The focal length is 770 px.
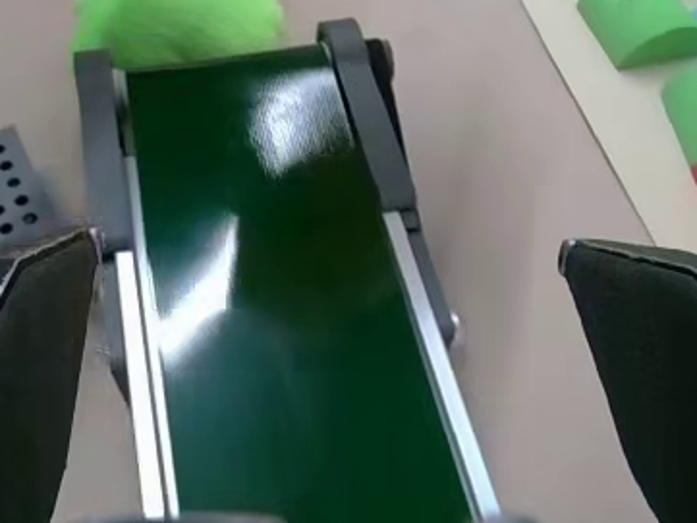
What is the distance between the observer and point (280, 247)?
24.6 centimetres

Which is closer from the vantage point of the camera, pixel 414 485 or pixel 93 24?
pixel 414 485

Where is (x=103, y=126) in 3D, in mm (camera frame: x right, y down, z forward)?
(-86, -48, 261)

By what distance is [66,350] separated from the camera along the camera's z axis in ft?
0.279

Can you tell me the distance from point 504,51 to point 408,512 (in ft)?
0.833

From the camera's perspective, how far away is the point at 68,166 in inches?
13.02

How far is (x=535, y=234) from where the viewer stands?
1.088 ft

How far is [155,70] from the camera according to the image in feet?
0.919

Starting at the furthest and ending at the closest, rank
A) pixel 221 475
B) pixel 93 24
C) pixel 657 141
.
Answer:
pixel 657 141, pixel 93 24, pixel 221 475

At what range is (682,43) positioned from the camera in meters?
0.376

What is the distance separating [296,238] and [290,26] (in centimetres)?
17.5

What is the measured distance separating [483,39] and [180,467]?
271 mm

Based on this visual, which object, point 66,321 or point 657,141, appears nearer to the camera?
point 66,321

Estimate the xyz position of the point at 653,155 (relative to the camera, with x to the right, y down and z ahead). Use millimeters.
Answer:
(137, -49, 357)

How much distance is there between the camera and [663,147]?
36.0 cm

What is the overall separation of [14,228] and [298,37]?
0.568 feet

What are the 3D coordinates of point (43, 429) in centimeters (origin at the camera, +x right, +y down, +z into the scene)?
(-3.1, 1.7, 7.6)

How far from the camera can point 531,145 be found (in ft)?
1.167

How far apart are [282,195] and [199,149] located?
3.5 centimetres

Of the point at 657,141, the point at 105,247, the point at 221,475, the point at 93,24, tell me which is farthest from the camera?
the point at 657,141

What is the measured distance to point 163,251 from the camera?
0.792ft

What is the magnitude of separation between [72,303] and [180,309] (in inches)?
5.81

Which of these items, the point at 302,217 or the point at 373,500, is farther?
the point at 302,217
